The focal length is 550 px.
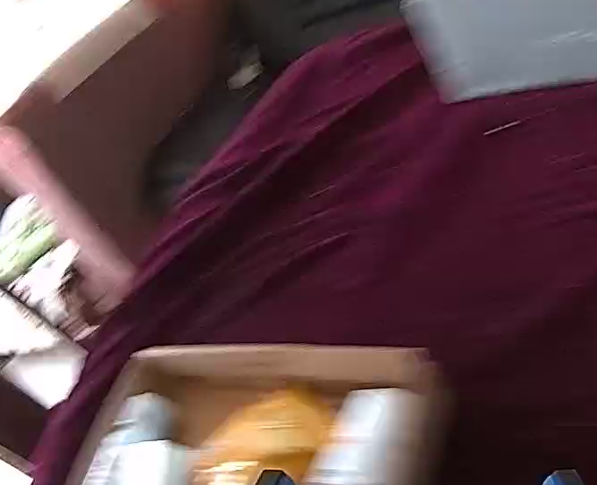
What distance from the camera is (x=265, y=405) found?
0.872 feet

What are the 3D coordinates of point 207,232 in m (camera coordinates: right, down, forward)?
(-0.074, -0.009, 0.444)

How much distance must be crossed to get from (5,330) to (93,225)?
1.062 metres

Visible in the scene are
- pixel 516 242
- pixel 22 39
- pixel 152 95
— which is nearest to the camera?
pixel 516 242

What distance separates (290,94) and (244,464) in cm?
45.9

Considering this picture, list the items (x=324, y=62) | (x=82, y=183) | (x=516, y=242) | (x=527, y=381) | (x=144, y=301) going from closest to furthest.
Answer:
(x=527, y=381) → (x=516, y=242) → (x=144, y=301) → (x=324, y=62) → (x=82, y=183)

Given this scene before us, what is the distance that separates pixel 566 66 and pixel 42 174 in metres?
1.177

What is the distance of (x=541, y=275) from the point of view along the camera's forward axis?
0.261 meters

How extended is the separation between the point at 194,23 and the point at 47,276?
91.7 centimetres

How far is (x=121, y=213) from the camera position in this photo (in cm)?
137.7

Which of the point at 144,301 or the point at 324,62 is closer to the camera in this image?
the point at 144,301

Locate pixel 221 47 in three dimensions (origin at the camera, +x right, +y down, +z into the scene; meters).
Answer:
(-0.255, -0.600, 1.619)

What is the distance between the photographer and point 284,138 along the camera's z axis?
51.8cm

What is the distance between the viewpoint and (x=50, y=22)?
2.137 meters

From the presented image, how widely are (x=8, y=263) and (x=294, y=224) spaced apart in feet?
6.834

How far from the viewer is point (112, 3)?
198.0 centimetres

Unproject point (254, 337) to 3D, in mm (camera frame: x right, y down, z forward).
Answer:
(-29, 59, 348)

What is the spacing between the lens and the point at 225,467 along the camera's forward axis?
0.240 metres

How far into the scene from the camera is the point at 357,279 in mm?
332

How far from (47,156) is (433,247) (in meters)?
1.138

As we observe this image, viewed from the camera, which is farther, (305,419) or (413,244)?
(413,244)

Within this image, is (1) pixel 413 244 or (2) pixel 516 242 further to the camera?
(1) pixel 413 244

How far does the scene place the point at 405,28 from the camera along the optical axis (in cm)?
59.0
